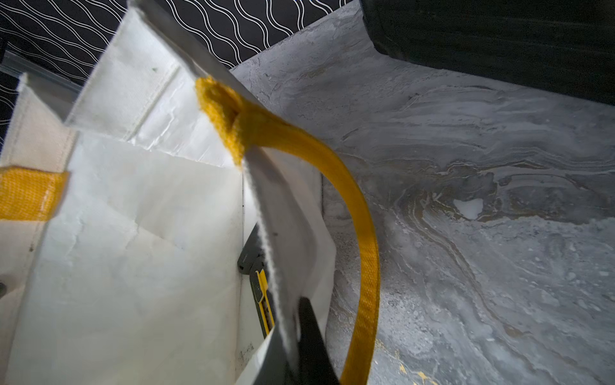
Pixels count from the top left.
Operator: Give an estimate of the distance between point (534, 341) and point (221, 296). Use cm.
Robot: 31.5
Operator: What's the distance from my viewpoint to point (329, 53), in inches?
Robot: 13.2
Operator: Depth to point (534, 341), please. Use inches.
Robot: 6.2
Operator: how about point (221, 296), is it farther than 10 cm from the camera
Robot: yes
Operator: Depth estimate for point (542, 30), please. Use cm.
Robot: 14.0
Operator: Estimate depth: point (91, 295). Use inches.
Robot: 8.3
